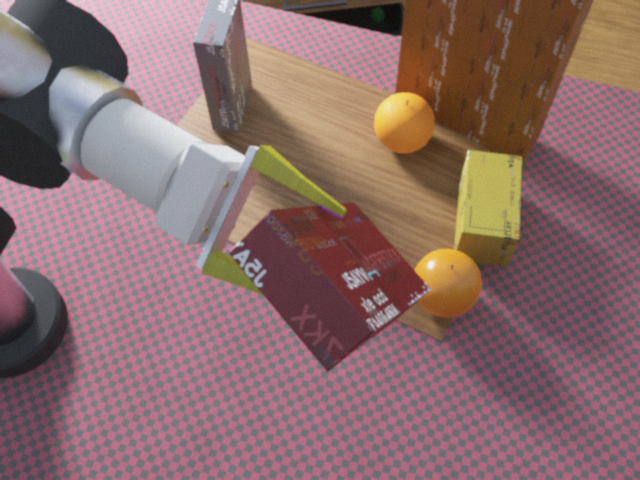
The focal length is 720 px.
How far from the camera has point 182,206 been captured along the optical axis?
0.477 metres

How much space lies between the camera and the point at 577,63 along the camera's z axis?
216.4 cm

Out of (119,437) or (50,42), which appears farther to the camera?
(119,437)

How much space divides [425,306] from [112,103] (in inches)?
17.71

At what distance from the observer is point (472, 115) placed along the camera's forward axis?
94.6 centimetres

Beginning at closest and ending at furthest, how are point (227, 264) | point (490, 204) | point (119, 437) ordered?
point (227, 264), point (119, 437), point (490, 204)

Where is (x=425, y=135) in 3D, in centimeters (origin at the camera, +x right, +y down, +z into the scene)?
(13.7, -13.6, 93.0)

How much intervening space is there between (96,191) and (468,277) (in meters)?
0.499

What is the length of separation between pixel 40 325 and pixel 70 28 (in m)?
0.415

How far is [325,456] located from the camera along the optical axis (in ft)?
2.541

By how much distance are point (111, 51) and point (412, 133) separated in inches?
18.44

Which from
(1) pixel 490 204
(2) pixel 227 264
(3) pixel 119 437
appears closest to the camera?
(2) pixel 227 264

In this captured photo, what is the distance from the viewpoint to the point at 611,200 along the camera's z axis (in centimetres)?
93.3

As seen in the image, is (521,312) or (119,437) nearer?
(119,437)

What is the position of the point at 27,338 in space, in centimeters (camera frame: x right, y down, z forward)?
(-33.1, 11.1, 81.1)

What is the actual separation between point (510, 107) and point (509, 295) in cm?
23.4

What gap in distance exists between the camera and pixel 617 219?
36.18 inches

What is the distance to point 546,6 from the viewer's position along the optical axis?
0.751m

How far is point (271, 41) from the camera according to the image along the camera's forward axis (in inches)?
42.75

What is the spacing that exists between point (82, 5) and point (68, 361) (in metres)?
0.597

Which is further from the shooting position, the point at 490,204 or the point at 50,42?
the point at 490,204

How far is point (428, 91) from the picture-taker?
964mm

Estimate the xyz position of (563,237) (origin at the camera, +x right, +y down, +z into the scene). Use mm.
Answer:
(308, -3, 907)
